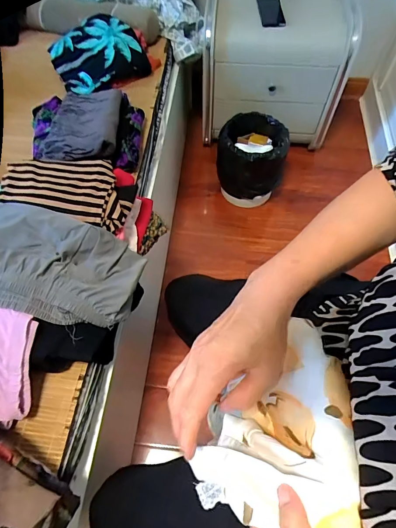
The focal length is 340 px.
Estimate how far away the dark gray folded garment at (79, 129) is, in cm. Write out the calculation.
Endpoints: (39, 146), (116, 146)
True span ≈ 18.3 cm
Apparent span = 116 − 39 = 77 px
Distance = focal length × true span / apparent span = 340 × 18.3 / 77 = 80.8 cm
